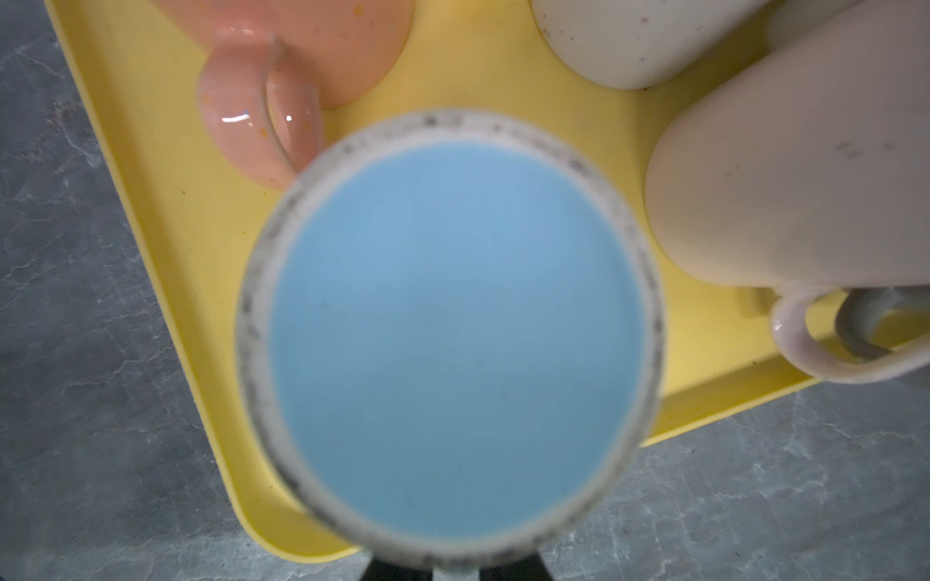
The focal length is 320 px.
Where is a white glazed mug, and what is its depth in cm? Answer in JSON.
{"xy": [789, 172], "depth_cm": 8.9}
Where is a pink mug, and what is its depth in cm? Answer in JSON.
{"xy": [298, 57], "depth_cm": 10.1}
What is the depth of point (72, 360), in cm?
14.5
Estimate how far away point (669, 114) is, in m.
0.144
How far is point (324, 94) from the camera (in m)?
0.125
